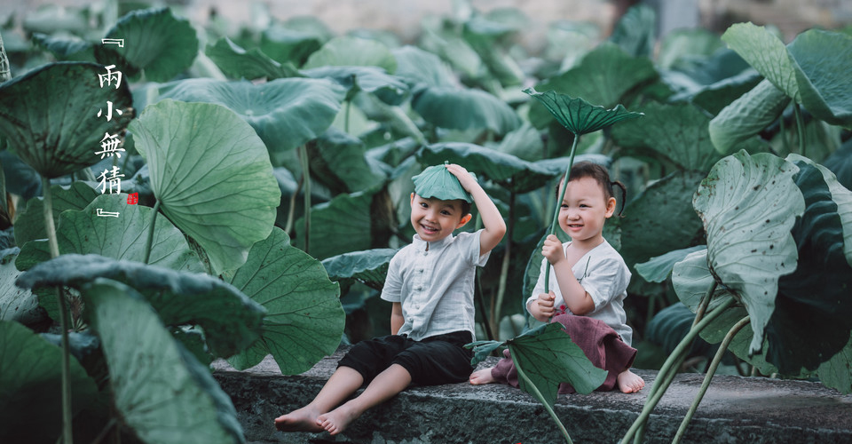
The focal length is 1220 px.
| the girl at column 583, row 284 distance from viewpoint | 2.90 m. |
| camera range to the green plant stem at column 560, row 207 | 2.80 m. |
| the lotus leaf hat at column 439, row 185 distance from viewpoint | 2.96 m. |
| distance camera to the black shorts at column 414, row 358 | 2.92 m. |
